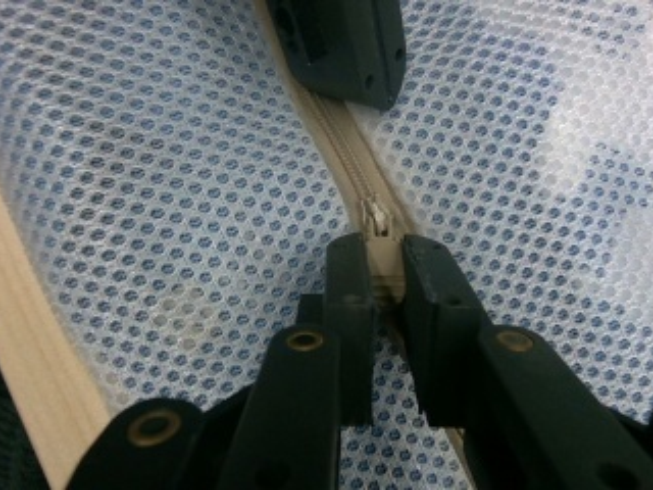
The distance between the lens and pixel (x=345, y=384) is 7.0 cm.
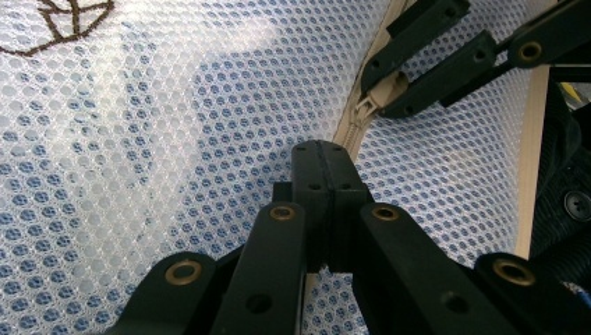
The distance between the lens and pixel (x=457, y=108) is 12.7 cm.
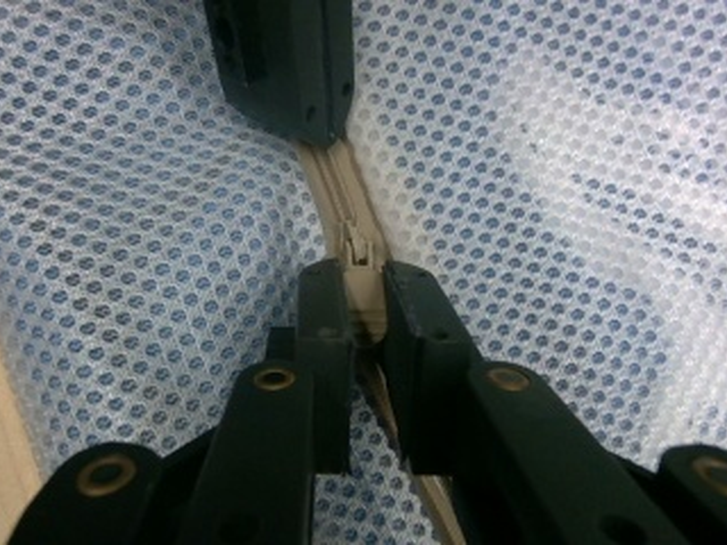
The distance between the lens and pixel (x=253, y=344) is 10.5 cm.
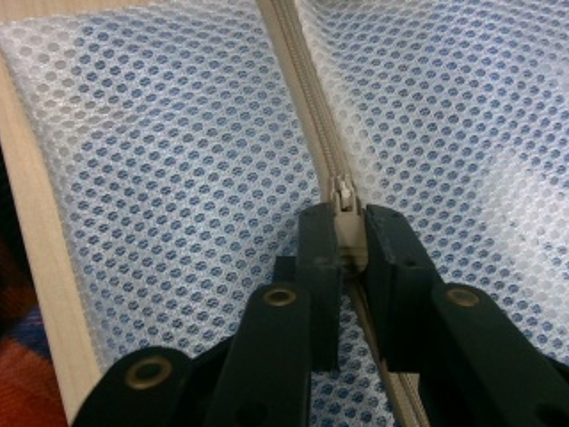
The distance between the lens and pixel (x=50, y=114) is 11.5 cm.
